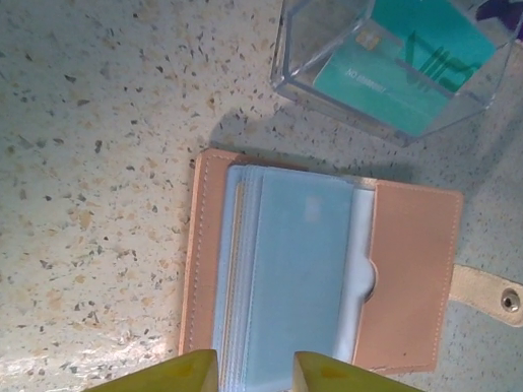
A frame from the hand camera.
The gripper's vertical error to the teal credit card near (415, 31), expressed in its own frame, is 2.8 in up.
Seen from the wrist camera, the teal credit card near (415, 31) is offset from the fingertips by 2.6 in to the right.
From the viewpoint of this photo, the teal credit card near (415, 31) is 6.6 in away.
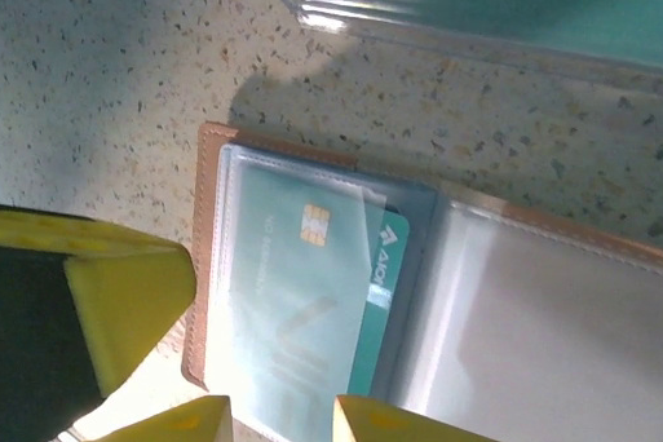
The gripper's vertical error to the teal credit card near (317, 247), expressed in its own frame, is 0.2 in up.
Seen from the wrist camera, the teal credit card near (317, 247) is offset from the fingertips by 0.4 in to the right.
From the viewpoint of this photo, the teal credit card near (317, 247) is 5.6 in away.
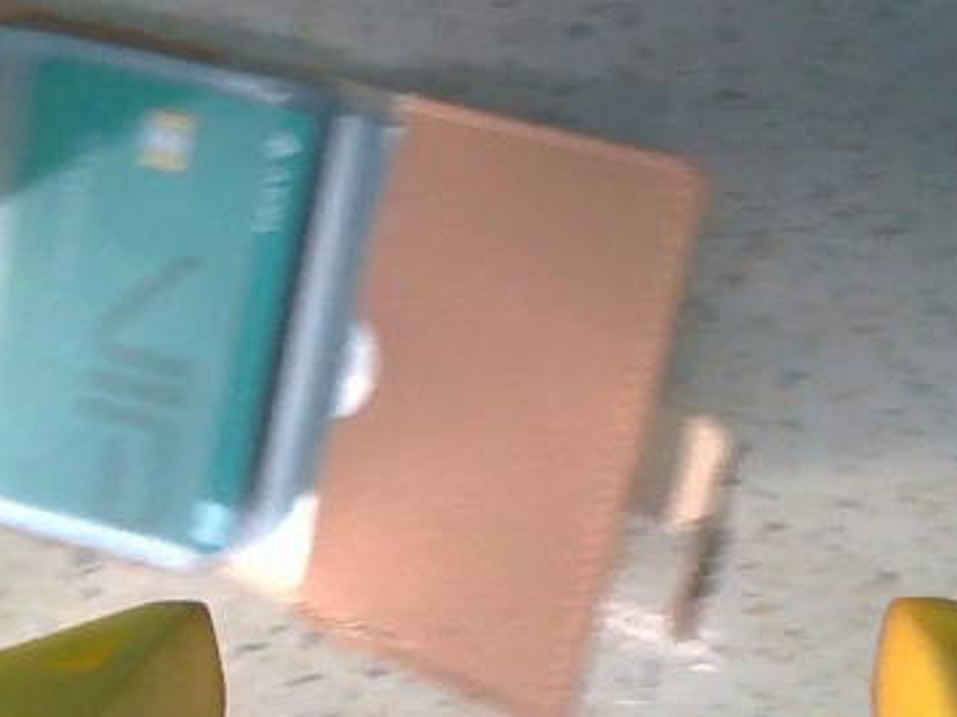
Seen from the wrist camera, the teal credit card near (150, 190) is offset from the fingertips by 2.9 in to the left.
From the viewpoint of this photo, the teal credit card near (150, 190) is 7.7 in away.
